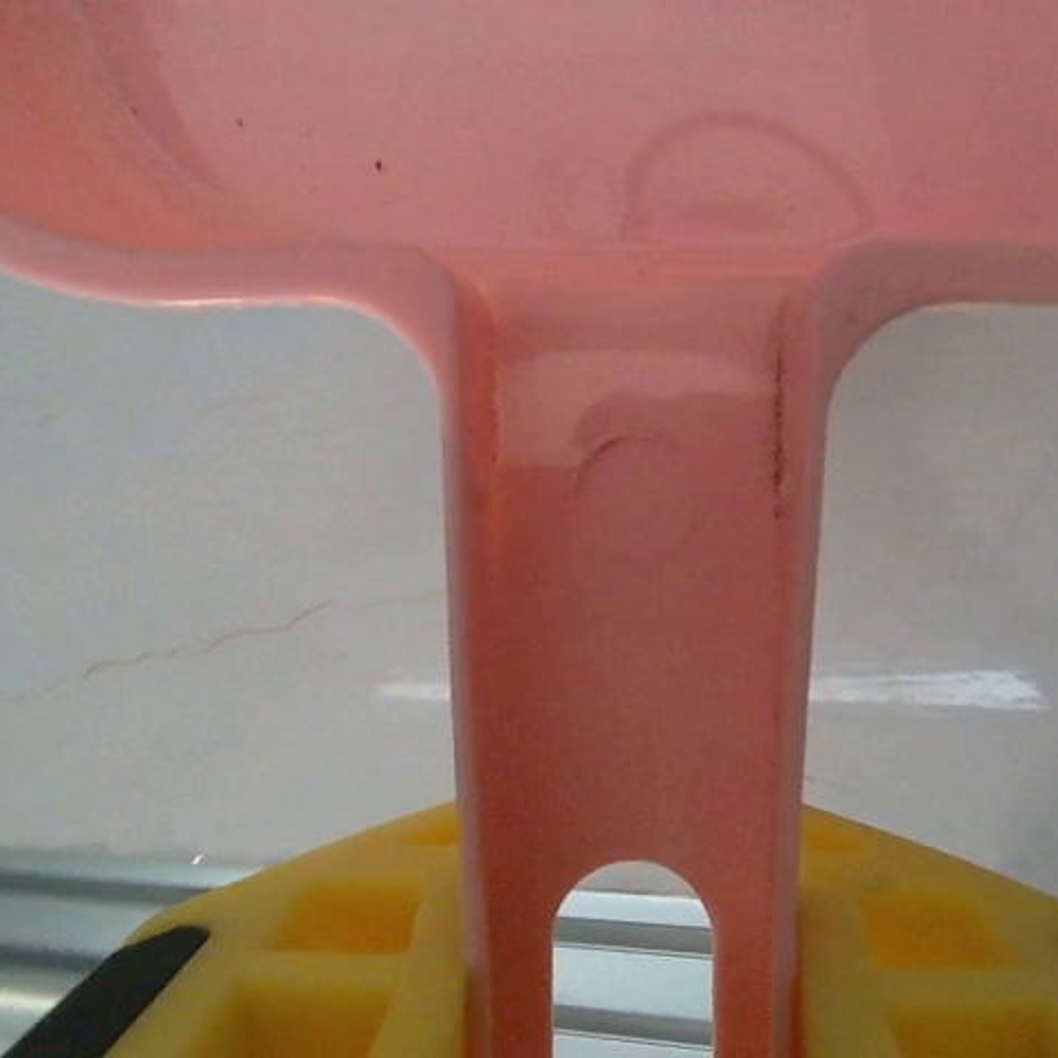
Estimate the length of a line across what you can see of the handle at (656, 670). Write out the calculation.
True size ≈ 2.5 cm
Endpoints: (455, 674), (805, 668)
Apparent size = √((805 − 455)² + (674 − 668)²) = 350 px
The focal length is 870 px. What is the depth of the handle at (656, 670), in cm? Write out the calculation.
Depth = focal length × true size ÷ apparent size = 870 × 2.5 ÷ 350 = 6.2 cm
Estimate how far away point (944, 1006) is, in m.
0.06
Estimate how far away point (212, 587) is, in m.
0.26
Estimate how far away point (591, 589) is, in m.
0.06
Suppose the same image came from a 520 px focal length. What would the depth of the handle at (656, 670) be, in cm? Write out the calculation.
Depth = focal length × true size ÷ apparent size = 520 × 2.5 ÷ 350 = 3.7 cm
